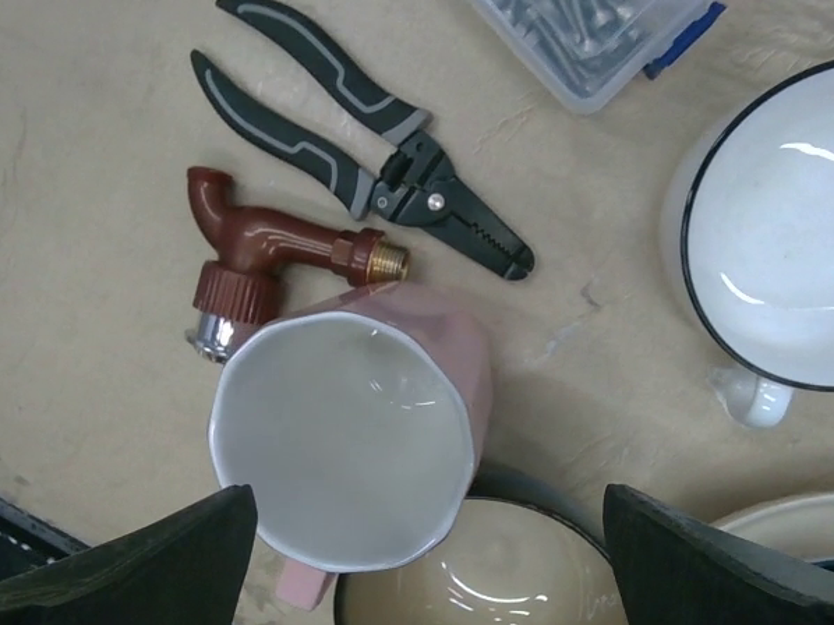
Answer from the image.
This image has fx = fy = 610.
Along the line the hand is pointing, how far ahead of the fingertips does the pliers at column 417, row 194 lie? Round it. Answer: 0.15m more.
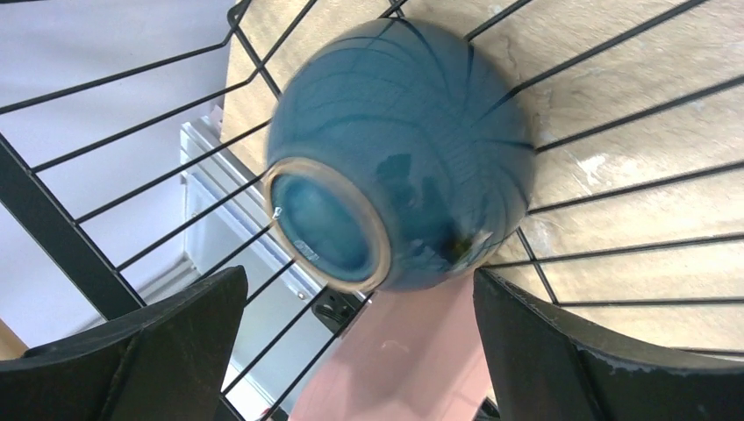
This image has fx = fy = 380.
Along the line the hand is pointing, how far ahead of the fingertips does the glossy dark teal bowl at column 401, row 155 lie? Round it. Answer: 0.02m more.
